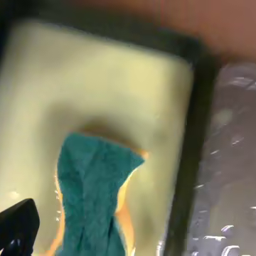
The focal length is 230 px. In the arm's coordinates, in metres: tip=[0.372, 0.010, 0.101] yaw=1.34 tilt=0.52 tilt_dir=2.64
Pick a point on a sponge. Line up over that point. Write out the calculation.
Sponge: pixel (92, 192)
Where the gripper would land: (135, 175)
Gap right in the image ~ -0.032 m
Gap up in the image ~ -0.013 m
Image right, in the arm's axes = (cos(yaw), sin(yaw)) = (cos(1.34), sin(1.34)) = (0.229, 0.973)
Image up, in the arm's axes = (-sin(yaw), cos(yaw)) = (-0.973, 0.229)
Move = gap right * image right + gap up * image up = -0.032 * (0.229, 0.973) + (-0.013) * (-0.973, 0.229) = (0.005, -0.034) m
Goal = tip + move = (0.372, 0.010) + (0.005, -0.034) = (0.377, -0.024) m
Length of the move = sqrt(0.005**2 + (-0.034)**2) = 0.034 m
Lined up before the move (within 0.02 m)? 0.034 >= 0.02, so no
